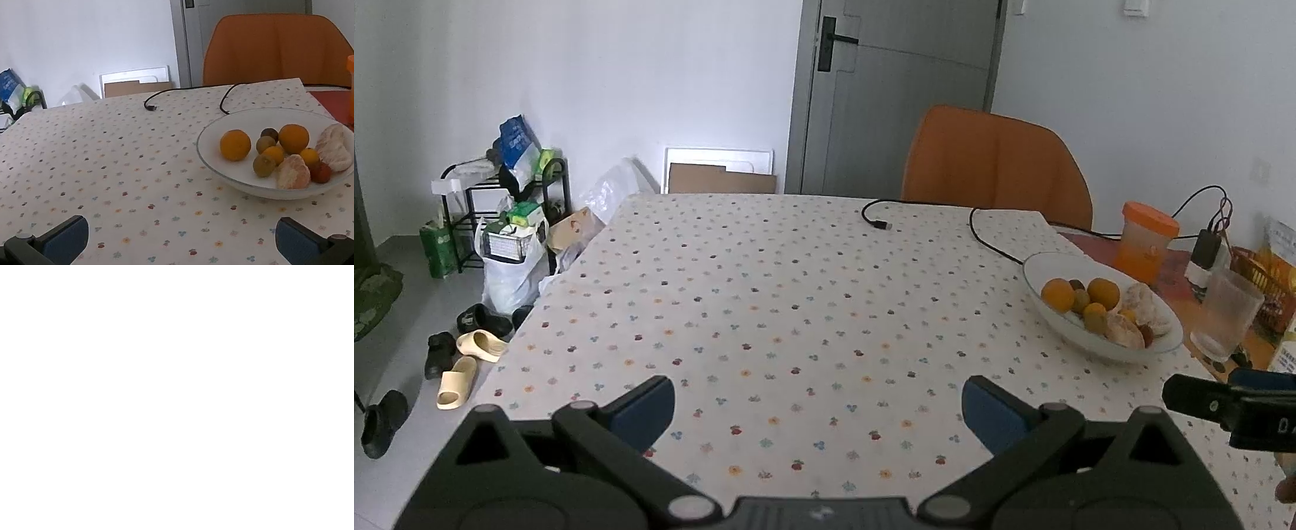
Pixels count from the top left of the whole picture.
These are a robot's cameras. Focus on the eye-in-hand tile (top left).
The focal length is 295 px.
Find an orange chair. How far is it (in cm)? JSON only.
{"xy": [278, 46], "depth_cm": 81.6}
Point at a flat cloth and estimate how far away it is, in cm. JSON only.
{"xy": [113, 172], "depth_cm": 39.9}
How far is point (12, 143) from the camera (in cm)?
53.6
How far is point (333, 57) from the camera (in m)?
0.753
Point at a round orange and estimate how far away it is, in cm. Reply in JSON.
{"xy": [235, 145], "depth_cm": 36.2}
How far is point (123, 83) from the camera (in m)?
1.842
